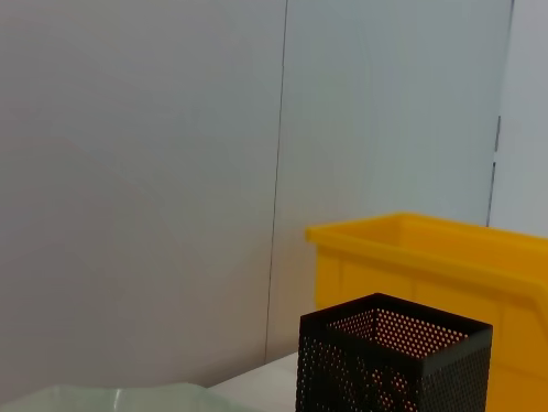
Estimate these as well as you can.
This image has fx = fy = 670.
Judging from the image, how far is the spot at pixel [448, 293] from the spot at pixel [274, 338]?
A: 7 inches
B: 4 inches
A: 7 inches
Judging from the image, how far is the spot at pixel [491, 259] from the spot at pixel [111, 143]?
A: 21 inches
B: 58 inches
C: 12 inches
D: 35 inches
C: 12 inches
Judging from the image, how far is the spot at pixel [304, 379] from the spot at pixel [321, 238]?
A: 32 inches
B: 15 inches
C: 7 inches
C: 7 inches
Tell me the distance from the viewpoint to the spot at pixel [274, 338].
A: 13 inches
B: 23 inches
B: 23 inches
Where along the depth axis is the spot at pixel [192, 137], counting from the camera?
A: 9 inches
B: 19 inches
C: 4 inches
B: 19 inches
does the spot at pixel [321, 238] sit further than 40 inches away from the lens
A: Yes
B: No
B: No
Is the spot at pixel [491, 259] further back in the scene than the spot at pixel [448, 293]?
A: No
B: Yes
B: Yes
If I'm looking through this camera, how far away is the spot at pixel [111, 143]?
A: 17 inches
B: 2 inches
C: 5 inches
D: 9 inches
A: 17 inches
